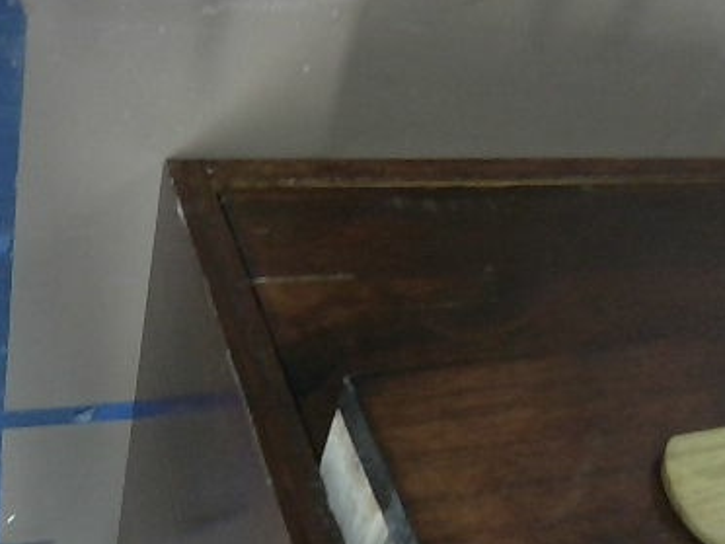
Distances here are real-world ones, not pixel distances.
Please give distance of the point at (595, 287) from the point at (677, 498). 6.9 centimetres
closer one? the point at (677, 498) / the point at (75, 490) the point at (677, 498)
Need depth of the point at (419, 234) from the camera. 24.1 centimetres
Report the depth difference of the point at (640, 10) with respect to the point at (595, 287). 4.4 centimetres
